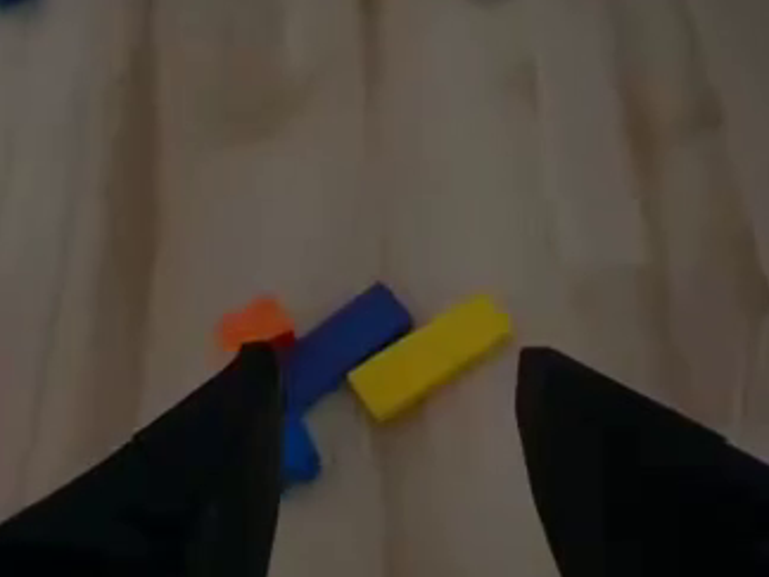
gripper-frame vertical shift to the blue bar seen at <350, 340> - down: 101 millimetres
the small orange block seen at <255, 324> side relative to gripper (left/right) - left
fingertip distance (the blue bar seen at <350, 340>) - 241 millimetres
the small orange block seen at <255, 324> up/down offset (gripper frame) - down: 89 millimetres
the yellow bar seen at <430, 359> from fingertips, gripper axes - right: 28 millimetres / down: 105 millimetres / forward: 208 millimetres
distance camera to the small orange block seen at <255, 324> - 339 millimetres
